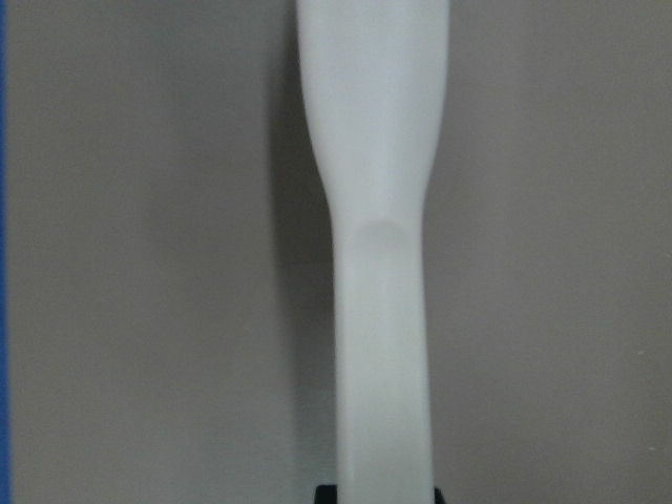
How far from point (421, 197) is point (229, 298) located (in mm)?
152

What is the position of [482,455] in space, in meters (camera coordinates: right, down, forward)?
(0.085, 0.120, 0.284)

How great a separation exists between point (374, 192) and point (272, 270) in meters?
0.138

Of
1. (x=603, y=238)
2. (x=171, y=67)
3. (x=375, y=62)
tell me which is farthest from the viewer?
(x=603, y=238)

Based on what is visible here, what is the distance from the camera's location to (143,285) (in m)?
0.259

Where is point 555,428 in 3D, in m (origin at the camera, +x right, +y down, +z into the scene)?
(0.128, 0.105, 0.284)

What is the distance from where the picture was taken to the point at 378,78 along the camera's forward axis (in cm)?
13.0

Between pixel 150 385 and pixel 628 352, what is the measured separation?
27.2cm

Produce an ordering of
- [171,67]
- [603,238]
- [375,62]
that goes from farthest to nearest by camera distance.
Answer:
[603,238] → [171,67] → [375,62]

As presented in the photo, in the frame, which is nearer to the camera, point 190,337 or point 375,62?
point 375,62

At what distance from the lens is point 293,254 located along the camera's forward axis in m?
0.261

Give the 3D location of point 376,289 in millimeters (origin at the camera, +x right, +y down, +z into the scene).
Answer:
(11, 11, 132)

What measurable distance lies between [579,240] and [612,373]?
0.082m

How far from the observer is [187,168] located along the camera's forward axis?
25.2cm

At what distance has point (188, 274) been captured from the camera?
0.852 ft

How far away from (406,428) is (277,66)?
0.191 metres

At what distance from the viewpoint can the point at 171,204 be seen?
0.254m

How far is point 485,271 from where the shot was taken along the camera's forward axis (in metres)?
0.269

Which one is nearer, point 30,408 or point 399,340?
point 399,340

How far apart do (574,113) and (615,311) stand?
11.4cm

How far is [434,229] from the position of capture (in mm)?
264

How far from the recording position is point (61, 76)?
0.243 meters
